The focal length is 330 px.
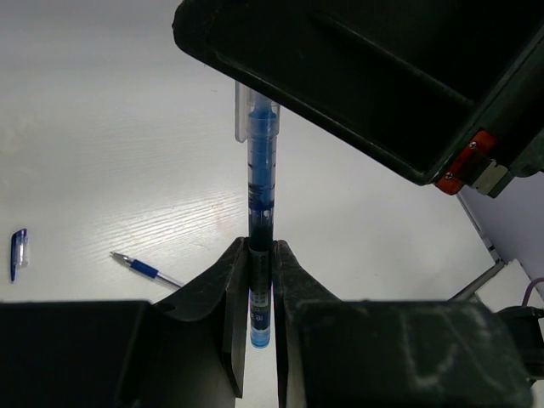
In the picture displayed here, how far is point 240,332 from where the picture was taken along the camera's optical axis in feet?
0.358

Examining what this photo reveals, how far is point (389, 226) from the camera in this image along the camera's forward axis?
57.6 centimetres

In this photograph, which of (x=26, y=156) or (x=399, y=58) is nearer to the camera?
(x=399, y=58)

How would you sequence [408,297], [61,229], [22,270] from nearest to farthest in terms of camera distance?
[22,270] → [61,229] → [408,297]

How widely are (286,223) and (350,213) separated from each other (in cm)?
12.7

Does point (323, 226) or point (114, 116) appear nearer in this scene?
point (114, 116)

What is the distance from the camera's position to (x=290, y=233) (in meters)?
0.475

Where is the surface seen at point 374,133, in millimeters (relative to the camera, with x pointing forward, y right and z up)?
(92, 28, 21)

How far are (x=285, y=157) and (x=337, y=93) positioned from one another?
44.1 centimetres

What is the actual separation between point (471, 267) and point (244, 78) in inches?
27.03

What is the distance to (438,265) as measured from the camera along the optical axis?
23.38 inches

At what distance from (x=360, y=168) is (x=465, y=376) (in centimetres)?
59.6

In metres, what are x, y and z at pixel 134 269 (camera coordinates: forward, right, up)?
(0.361, -0.152, -0.066)

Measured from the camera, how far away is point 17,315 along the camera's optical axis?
33mm

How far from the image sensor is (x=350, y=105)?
9.1 cm

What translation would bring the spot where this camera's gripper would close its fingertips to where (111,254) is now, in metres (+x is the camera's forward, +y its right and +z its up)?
(0.208, -0.170, -0.033)

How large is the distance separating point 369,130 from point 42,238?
36.0 cm

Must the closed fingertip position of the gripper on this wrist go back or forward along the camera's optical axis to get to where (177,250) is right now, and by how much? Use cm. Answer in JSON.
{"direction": "forward", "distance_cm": 24.3}

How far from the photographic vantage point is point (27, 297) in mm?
309

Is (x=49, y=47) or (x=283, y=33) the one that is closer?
(x=283, y=33)

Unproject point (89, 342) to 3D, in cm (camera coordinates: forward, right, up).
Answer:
(3.2, -1.8, -1.3)

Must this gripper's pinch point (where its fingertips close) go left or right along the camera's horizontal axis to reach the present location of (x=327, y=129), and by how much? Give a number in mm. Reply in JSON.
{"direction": "right", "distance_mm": 21}

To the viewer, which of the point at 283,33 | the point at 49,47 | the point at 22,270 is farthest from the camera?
the point at 49,47

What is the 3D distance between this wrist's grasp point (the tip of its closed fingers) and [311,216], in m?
0.361

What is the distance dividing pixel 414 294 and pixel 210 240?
0.346 metres

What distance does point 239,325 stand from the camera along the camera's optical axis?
10.3cm

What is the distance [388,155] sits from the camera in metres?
0.093
